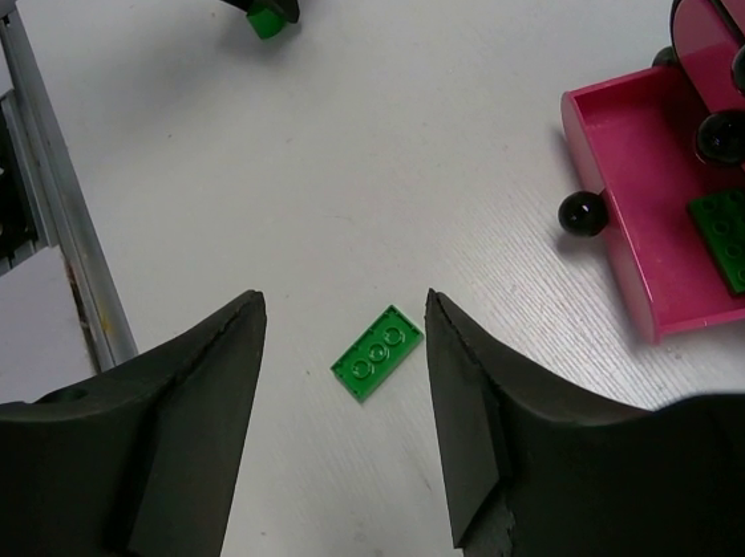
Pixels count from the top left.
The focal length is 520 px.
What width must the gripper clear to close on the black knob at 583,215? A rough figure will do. Approx. 3 cm
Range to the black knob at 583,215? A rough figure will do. Approx. 33 cm
